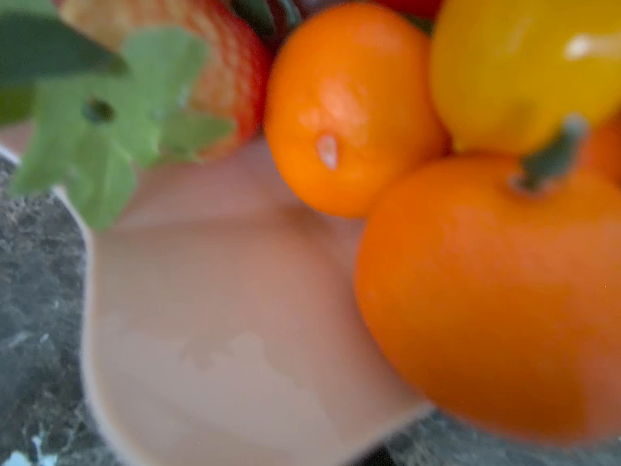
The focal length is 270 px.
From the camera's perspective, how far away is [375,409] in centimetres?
4.3

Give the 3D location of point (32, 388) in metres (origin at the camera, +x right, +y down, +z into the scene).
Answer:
(-0.109, 0.056, 0.101)

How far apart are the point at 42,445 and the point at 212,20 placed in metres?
0.149

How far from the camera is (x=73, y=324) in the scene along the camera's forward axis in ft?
0.338

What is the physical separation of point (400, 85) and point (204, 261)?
0.049 meters

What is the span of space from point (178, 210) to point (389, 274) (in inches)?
1.90

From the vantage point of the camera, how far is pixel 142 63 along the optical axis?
0.120 ft

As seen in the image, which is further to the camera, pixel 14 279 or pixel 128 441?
pixel 14 279

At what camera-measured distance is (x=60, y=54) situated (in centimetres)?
3.3

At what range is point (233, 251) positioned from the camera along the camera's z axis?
0.060 meters

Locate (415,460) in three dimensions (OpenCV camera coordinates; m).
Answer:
(0.037, 0.074, 0.098)

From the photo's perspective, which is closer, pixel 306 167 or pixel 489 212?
pixel 489 212

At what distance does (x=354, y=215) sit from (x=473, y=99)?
32 mm

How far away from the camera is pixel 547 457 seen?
97 millimetres

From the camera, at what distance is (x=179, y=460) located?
32mm

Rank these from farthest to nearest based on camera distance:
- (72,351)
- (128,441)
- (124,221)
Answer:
(72,351) > (124,221) > (128,441)

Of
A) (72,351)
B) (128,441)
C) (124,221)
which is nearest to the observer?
(128,441)

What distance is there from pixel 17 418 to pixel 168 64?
0.143 m

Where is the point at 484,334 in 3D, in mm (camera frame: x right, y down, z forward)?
(21, 12, 34)

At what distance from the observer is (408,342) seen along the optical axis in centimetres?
4.0

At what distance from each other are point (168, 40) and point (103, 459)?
135 millimetres

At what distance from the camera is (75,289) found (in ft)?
0.342
